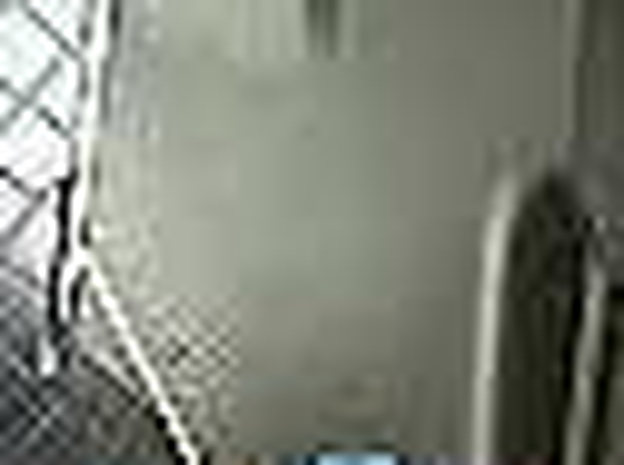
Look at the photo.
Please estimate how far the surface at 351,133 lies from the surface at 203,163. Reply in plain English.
distance from the surface at 351,133 to the surface at 203,163 is roughly 7cm
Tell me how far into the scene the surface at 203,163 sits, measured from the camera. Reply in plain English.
The camera sees the surface at 203,163 at a depth of 40cm.
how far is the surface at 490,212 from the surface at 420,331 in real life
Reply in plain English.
The real-world distance between the surface at 420,331 and the surface at 490,212 is approximately 7cm.
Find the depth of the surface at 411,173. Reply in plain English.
In this image, the depth of the surface at 411,173 is roughly 41cm.
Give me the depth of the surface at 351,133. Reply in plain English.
In this image, the depth of the surface at 351,133 is roughly 41cm.
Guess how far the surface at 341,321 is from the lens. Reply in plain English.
The distance from the camera to the surface at 341,321 is 40cm.
